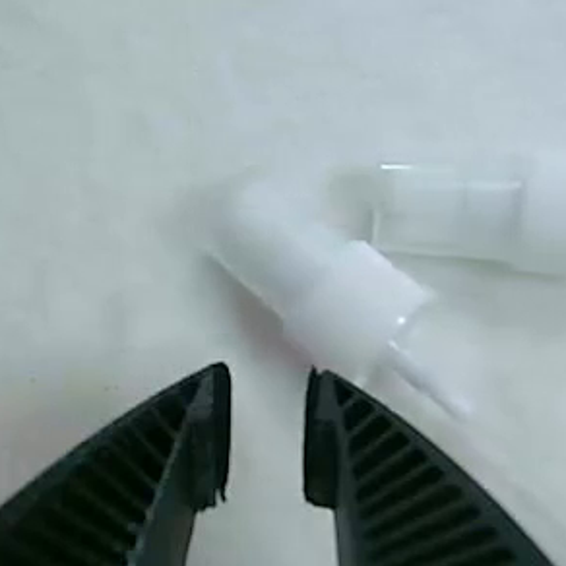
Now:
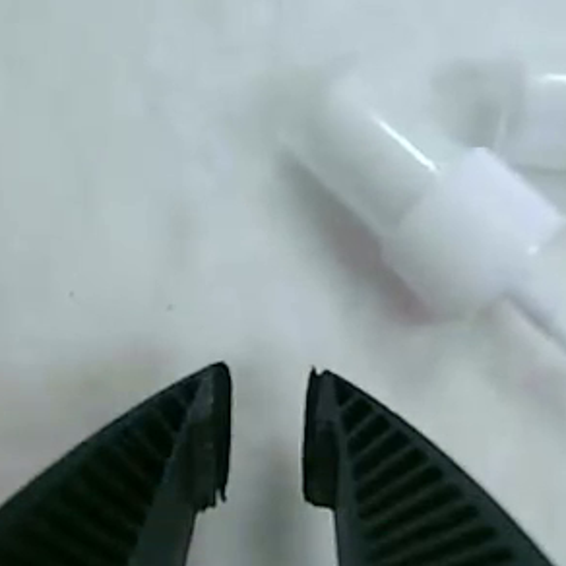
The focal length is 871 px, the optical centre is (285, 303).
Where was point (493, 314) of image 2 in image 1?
[380, 378]
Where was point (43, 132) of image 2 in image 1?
[2, 243]
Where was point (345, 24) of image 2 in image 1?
[254, 143]
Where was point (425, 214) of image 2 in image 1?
[313, 295]
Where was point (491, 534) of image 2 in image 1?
on the gripper
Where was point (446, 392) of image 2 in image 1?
hidden
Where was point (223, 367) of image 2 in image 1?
on the gripper
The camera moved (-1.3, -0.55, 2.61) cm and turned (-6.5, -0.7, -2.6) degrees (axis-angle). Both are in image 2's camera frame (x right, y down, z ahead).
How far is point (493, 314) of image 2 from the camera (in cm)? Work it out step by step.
In image 1: (380, 378)
Lens distortion: small
Corrected for the turn = (380, 378) rotated by (6.5, 0.7, 2.6) degrees = (389, 284)
Disparity in x = 389 - 493 = -104 px
Pixels from centre = 389 - 285 = 104 px
Depth = (focal length × move right - pixels from centre × move ahead) / disparity = (871 × (-1.3) - 104 × 2.61) / (-104) = (-1132.3 - 271.44) / (-104) = -1403.74 / (-104) = 13.5 cm
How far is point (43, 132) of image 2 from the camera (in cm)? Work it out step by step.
In image 1: (2, 243)
Lens distortion: small
Corrected for the turn = (2, 243) rotated by (6.5, 0.7, 2.6) degrees = (15, 130)
Disparity in x = 15 - 43 = -28 px
Pixels from centre = 15 - 285 = -270 px
Depth = (focal length × move right - pixels from centre × move ahead) / disparity = (871 × (-1.3) - (-270) × 2.61) / (-28) = (-1132.3 - (-704.7)) / (-28) = -427.6 / (-28) = 15.3 cm
